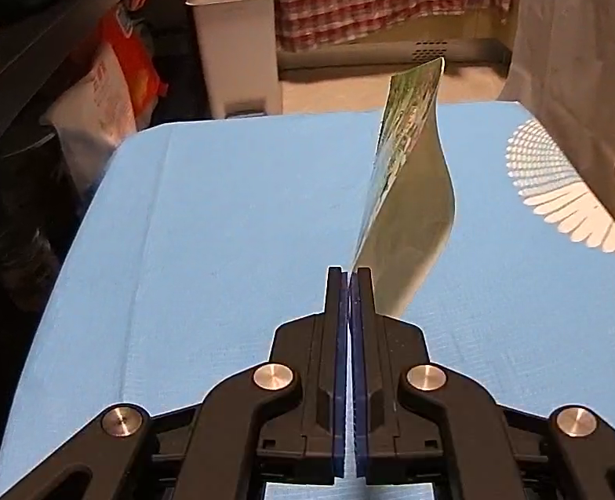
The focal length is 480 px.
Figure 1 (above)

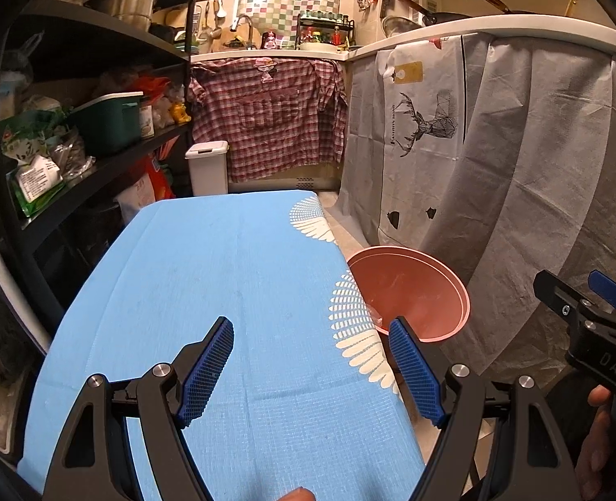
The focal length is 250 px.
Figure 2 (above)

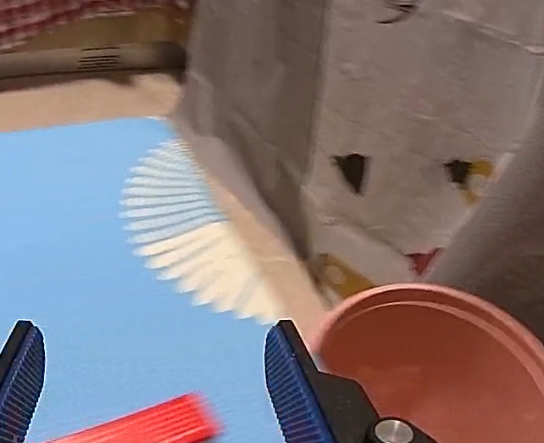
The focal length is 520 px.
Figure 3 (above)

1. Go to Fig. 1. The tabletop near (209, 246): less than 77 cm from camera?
Yes
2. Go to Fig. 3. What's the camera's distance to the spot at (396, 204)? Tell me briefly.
The camera depth at the spot at (396, 204) is 64.6 cm.
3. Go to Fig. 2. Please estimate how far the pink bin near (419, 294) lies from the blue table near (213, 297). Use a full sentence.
The Euclidean distance from the pink bin near (419, 294) to the blue table near (213, 297) measures 42.9 cm.
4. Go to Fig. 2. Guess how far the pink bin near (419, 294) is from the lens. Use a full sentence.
The range from the camera to the pink bin near (419, 294) is 52.6 cm.
